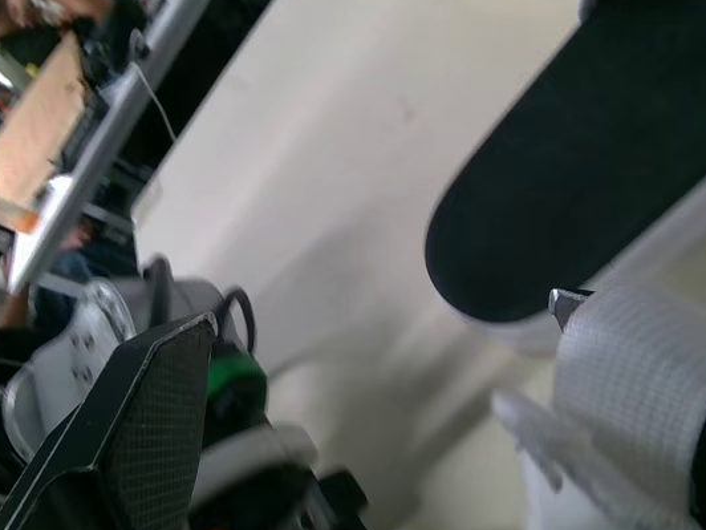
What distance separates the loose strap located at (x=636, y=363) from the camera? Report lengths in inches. About 3.0 inches.
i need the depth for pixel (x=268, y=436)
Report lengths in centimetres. Roughly 15.9 centimetres.
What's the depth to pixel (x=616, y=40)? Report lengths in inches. 7.0 inches from the camera.
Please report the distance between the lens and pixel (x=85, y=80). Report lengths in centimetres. I'd estimate 117.7 centimetres.
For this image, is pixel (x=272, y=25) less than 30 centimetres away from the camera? no
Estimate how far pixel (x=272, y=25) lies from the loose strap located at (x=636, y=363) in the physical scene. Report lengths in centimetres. That's roughly 51.2 centimetres.
